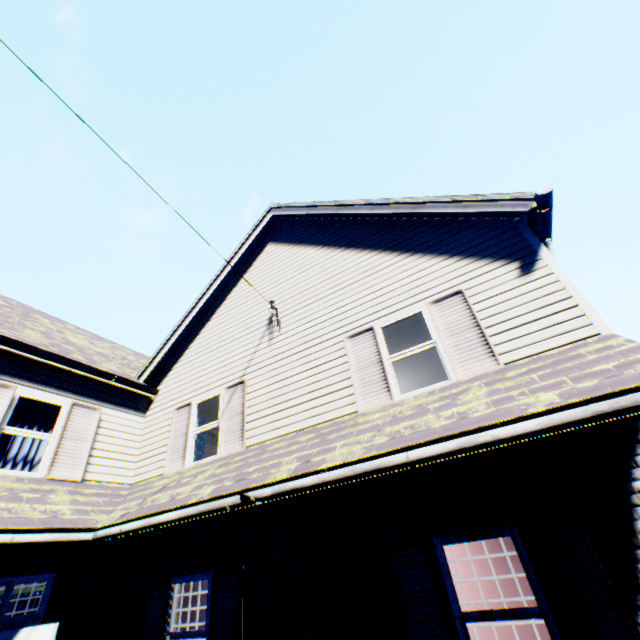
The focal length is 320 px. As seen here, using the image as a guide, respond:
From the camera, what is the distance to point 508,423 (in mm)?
3396

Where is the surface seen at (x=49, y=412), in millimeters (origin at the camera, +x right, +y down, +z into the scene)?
(-6155, 2105, 7281)

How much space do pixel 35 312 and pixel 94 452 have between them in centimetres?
728

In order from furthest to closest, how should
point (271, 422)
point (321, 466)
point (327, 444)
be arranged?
1. point (271, 422)
2. point (327, 444)
3. point (321, 466)

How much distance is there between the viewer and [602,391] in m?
3.13

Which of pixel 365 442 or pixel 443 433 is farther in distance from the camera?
pixel 365 442

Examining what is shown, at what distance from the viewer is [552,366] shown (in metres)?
4.10

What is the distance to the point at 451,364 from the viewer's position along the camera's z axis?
520 cm

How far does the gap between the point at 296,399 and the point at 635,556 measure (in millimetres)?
4978

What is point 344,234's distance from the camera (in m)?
8.11

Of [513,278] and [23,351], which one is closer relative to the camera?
[513,278]

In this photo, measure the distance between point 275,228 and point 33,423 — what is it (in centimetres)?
765

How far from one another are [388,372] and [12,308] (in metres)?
11.7

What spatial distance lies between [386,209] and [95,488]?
8831 millimetres

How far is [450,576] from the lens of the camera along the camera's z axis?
400 centimetres

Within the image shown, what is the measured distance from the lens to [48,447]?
6.74 m

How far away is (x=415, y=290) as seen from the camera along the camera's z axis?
6238 mm

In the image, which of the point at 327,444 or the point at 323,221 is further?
the point at 323,221

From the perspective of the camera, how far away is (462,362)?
5.12 m

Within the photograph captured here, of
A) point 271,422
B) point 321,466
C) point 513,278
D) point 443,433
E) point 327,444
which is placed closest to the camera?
point 443,433

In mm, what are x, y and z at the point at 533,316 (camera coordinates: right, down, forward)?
(3281, -54, 4918)

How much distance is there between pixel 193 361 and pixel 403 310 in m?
5.95

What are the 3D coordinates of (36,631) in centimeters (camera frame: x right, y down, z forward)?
(-443, 487, 500)
